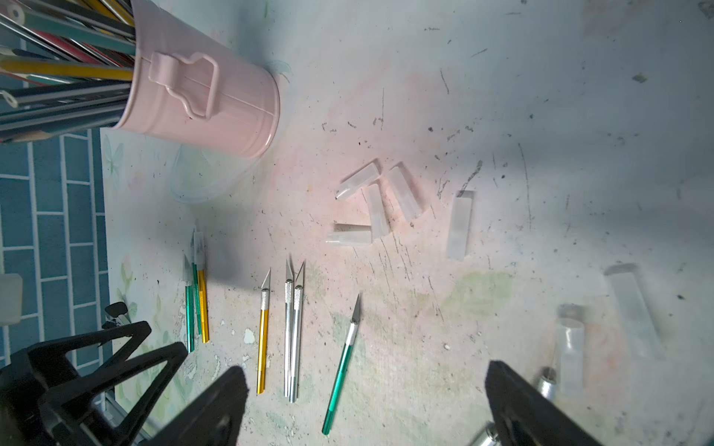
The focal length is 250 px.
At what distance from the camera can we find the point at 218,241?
32.7cm

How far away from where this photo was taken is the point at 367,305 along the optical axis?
0.719 ft

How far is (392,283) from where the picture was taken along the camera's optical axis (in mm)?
206

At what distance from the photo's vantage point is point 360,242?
220 millimetres

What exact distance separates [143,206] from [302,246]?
0.37 meters

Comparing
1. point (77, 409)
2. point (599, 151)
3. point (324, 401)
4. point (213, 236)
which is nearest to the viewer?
point (599, 151)

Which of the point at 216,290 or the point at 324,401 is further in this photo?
the point at 216,290

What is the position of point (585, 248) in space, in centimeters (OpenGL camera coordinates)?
(13.0, -0.9, -14.4)

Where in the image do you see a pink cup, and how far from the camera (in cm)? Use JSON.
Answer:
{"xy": [215, 103], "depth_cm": 20.5}

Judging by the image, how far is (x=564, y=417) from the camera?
6.7cm

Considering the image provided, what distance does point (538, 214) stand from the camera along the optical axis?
15.5 cm

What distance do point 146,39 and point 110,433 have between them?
23.9cm

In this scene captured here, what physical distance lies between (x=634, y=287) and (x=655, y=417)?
0.212 ft

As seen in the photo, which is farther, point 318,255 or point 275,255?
point 275,255

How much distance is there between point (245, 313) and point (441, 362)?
9.12 inches

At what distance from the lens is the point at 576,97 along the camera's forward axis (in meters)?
0.14

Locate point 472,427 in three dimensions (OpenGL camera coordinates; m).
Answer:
(0.081, -0.131, -0.180)

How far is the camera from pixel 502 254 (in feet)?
0.54
